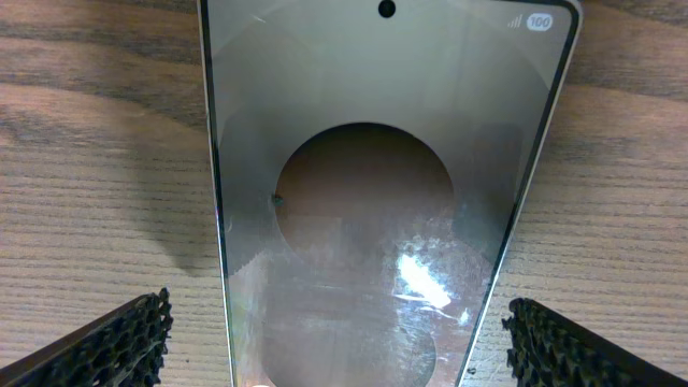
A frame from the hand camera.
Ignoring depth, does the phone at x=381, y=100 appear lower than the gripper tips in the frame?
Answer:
No.
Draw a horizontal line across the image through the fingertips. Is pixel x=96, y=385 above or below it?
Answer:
In the image, pixel x=96, y=385 is below the fingertips.
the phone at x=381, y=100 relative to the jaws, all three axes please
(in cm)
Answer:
Looks like 0.9 cm to the right, 5.5 cm up and 1.5 cm forward.
